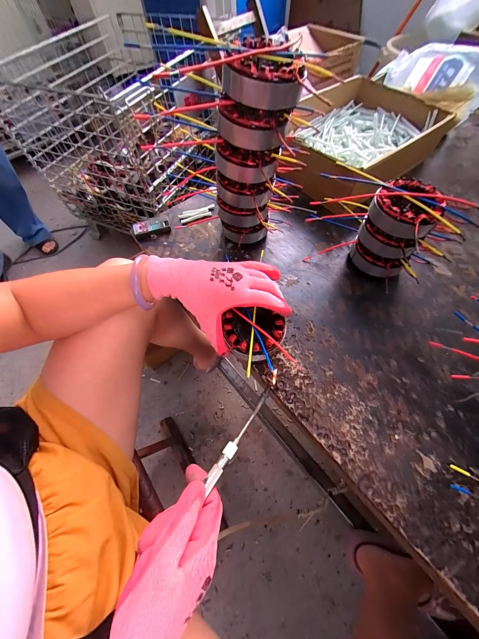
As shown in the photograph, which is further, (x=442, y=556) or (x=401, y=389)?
(x=401, y=389)

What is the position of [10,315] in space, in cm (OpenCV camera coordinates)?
(-24.7, -0.5, 25.1)

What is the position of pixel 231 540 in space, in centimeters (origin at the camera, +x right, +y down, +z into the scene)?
(-2.4, 62.0, 65.5)

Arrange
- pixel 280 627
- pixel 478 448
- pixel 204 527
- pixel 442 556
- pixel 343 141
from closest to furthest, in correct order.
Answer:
pixel 204 527 < pixel 442 556 < pixel 478 448 < pixel 343 141 < pixel 280 627

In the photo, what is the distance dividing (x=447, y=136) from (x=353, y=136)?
12.72 inches

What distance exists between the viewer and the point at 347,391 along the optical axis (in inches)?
12.03

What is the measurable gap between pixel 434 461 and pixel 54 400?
48.3 cm

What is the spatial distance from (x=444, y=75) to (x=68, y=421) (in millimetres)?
985

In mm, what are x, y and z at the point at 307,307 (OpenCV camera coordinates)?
(106, -19, 365)

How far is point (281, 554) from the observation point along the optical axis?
63.7 cm

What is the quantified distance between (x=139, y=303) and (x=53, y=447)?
0.738 feet

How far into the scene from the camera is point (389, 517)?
24.3 cm

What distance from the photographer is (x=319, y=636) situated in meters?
0.559

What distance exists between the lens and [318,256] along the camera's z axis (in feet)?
1.337

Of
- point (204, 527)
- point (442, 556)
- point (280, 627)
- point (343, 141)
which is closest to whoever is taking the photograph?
point (204, 527)

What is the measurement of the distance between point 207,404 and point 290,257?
629 mm

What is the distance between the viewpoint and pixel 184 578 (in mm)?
176

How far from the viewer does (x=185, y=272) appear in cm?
27.4

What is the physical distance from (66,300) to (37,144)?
3.652 ft

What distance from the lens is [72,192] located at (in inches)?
42.41

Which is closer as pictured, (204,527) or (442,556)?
(204,527)

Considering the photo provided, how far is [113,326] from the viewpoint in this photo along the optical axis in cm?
33.6

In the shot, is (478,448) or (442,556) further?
(478,448)
